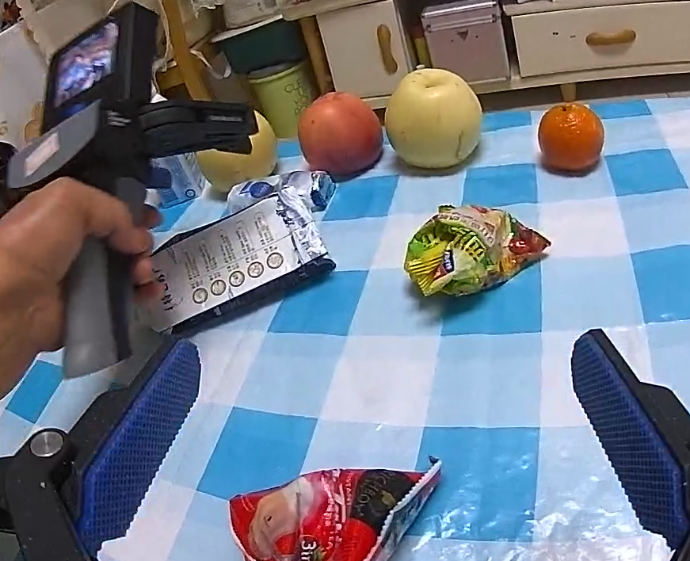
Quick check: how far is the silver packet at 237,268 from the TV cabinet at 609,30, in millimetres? 1247 millimetres.
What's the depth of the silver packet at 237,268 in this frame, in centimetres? 32.2 centimetres.
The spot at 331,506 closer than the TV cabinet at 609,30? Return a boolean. True
